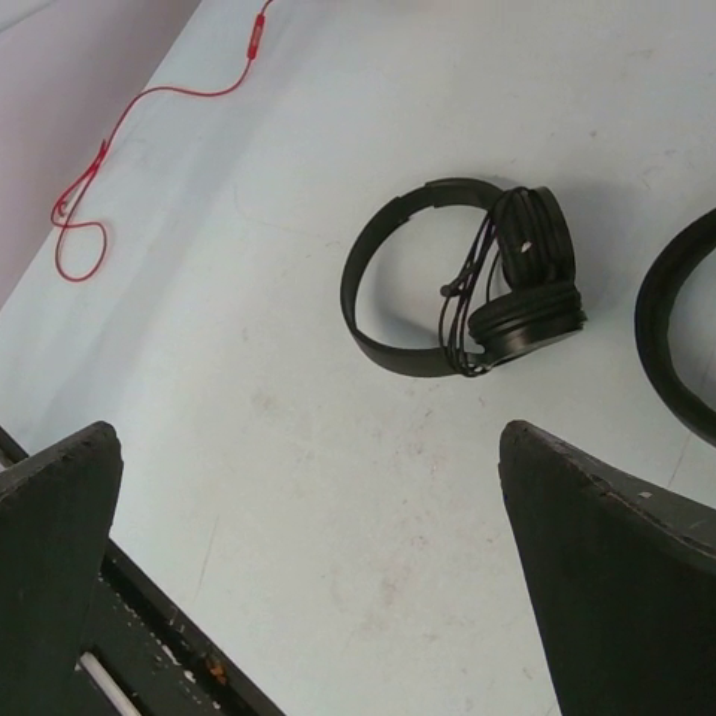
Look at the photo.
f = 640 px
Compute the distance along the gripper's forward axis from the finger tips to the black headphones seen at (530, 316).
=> Around 6.9in forward.
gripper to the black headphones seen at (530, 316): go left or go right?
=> Right for the black headphones seen at (530, 316).
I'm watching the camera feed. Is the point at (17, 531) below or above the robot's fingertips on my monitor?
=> In the photo, the point at (17, 531) is below the robot's fingertips.
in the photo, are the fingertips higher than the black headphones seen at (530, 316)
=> No.
